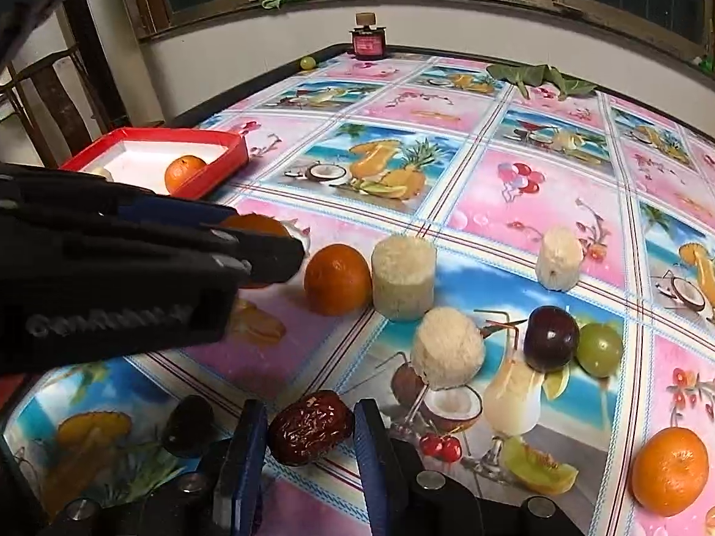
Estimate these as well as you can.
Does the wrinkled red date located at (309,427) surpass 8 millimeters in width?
yes

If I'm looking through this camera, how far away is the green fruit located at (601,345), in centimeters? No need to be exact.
~13 centimeters

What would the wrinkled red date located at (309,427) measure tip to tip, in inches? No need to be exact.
~1 inch

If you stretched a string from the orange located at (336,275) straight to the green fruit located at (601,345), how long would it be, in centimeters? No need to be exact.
~13 centimeters

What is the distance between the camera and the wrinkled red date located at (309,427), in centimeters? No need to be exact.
~12 centimeters

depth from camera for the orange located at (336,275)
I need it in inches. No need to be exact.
~7 inches

